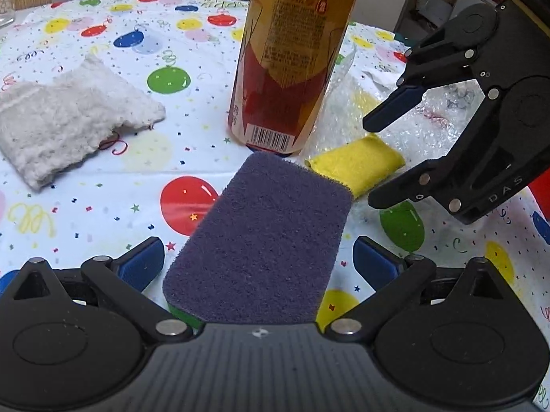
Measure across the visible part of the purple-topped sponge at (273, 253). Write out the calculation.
Real size: about 6.4 cm
Edge pixels: (201, 222), (329, 277)
Size in the image = sqrt((329 - 201)^2 + (277 - 222)^2) = 139 px
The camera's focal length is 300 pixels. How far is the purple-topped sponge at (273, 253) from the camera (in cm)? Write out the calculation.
Depth = focal length * real size / size in the image = 300 * 6.4 / 139 = 13.8 cm
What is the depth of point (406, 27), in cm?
249.3
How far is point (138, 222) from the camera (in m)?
0.16
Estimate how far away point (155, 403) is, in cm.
3.4
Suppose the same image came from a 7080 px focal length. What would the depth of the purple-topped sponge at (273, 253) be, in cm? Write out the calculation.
Depth = focal length * real size / size in the image = 7080 * 6.4 / 139 = 326.0 cm
